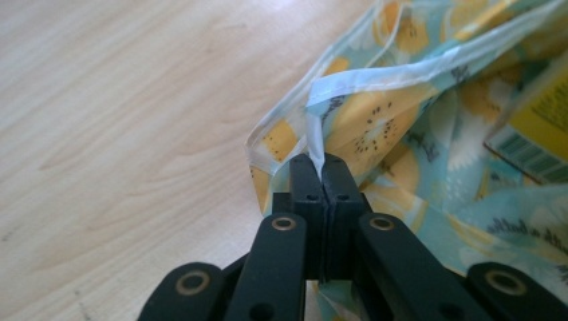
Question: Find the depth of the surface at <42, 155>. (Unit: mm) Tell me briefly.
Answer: About 179 mm from the camera.

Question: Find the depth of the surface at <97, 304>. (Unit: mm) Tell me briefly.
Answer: About 141 mm from the camera.

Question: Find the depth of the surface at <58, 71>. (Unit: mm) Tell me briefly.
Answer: About 204 mm from the camera.

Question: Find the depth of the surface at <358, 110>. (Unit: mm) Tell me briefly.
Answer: About 101 mm from the camera.

